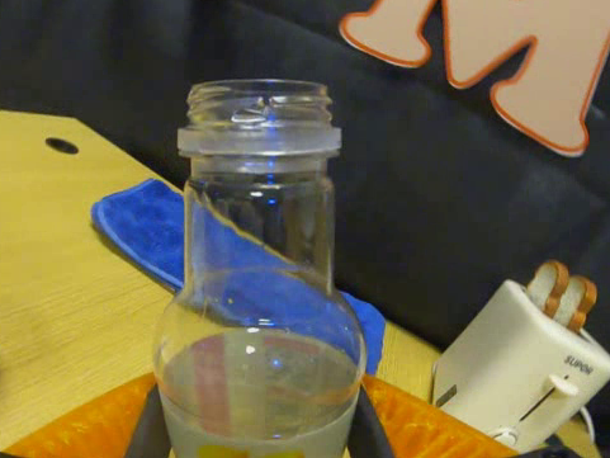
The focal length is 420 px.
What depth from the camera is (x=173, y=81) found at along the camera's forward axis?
58.0cm

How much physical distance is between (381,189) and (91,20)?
1.957ft

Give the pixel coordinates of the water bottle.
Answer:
(258, 331)

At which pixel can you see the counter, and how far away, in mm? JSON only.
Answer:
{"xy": [12, 267], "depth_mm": 270}

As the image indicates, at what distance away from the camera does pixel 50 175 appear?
455mm

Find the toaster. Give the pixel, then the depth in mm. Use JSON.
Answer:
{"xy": [518, 363], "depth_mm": 295}

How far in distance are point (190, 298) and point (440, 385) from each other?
38.3cm

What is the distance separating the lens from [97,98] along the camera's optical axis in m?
0.63

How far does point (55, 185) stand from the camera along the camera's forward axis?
0.44 m

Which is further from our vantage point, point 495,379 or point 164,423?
point 495,379

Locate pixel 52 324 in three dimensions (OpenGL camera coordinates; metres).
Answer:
(-0.182, -0.083, -0.246)

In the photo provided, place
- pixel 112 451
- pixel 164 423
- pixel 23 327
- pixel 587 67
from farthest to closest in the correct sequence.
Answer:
pixel 587 67 → pixel 23 327 → pixel 164 423 → pixel 112 451

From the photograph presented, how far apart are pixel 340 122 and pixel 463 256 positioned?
0.864 feet

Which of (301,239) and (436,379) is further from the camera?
(436,379)

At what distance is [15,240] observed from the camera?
0.992ft

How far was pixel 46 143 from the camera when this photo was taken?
0.54m

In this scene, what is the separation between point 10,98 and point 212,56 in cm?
40.5

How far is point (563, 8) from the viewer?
39.2cm

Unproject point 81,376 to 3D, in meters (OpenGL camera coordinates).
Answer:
(-0.143, -0.114, -0.221)

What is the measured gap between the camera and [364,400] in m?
0.12
